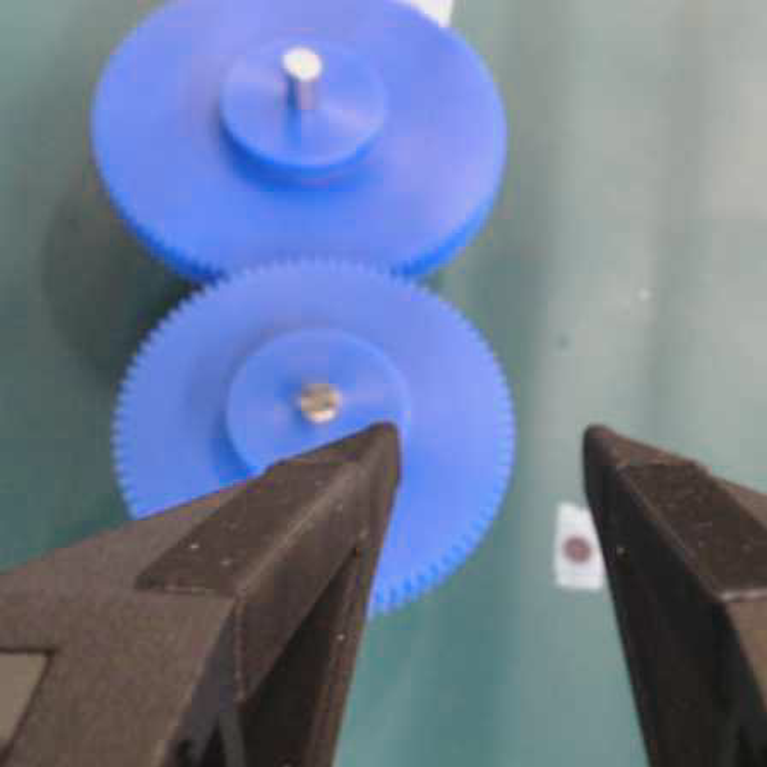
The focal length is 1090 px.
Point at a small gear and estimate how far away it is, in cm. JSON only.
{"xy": [447, 411], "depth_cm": 35.3}
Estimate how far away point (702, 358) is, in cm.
45.0
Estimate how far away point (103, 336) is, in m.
0.411
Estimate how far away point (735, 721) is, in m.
0.090
